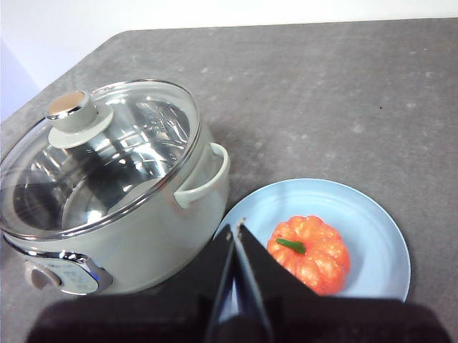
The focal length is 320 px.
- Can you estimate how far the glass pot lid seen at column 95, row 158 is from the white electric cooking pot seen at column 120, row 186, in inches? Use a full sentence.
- The estimated distance from the glass pot lid seen at column 95, row 158 to the white electric cooking pot seen at column 120, row 186 is 2 in.
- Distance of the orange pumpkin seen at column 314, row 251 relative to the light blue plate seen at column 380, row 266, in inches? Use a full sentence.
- As the crow flies, the light blue plate seen at column 380, row 266 to the orange pumpkin seen at column 314, row 251 is 3 in.
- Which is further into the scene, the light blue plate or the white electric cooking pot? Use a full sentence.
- Between the light blue plate and the white electric cooking pot, the object deeper in the scene is the white electric cooking pot.
